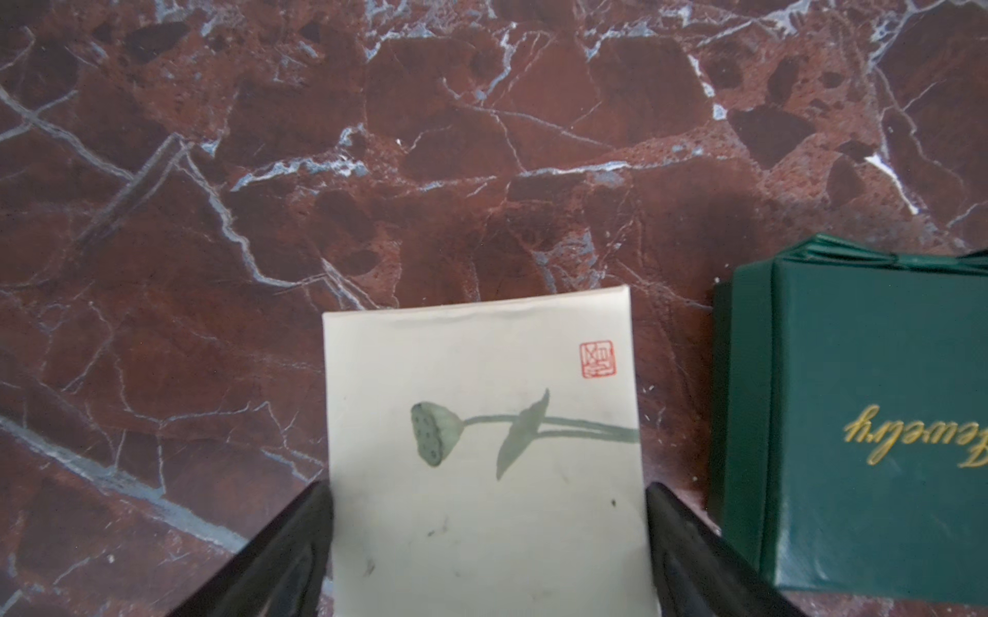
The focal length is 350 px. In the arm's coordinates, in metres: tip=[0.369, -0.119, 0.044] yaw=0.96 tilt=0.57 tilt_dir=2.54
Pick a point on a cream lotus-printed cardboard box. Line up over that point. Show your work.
Cream lotus-printed cardboard box: at (481, 410)
Going straight down, the gripper lands at: (491, 503)
Offset right in the picture ≈ -0.002 m
Offset up in the picture ≈ 0.024 m
Picture right, in the arm's axes = (cos(yaw), sin(yaw)) = (cos(0.96), sin(0.96)) = (0.574, 0.819)
Picture up, in the arm's axes = (-sin(yaw), cos(yaw)) = (-0.819, 0.574)
Move = offset right * picture right + offset up * picture up = -0.002 * (0.574, 0.819) + 0.024 * (-0.819, 0.574) = (-0.021, 0.012) m
New position = tip + move = (0.369, -0.119) + (-0.021, 0.012) = (0.348, -0.107) m
Distance to move = sqrt((-0.021)^2 + 0.012^2) = 0.024 m
Lined up before the move (within 0.02 m)? 0.024 >= 0.02, so no
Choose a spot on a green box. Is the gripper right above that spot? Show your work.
Green box: at (849, 504)
Going straight down, the gripper lands at: (491, 503)
Offset right in the picture ≈ 0.095 m
Offset up in the picture ≈ 0.000 m
Picture right, in the arm's axes = (cos(yaw), sin(yaw)) = (cos(0.96), sin(0.96)) = (0.574, 0.819)
Picture up, in the arm's axes = (-sin(yaw), cos(yaw)) = (-0.819, 0.574)
Move = offset right * picture right + offset up * picture up = 0.095 * (0.574, 0.819) + 0.000 * (-0.819, 0.574) = (0.055, 0.078) m
New position = tip + move = (0.369, -0.119) + (0.055, 0.078) = (0.424, -0.041) m
Distance to move = sqrt(0.055^2 + 0.078^2) = 0.095 m
Lined up (within 0.02 m)? 0.095 >= 0.02, so no
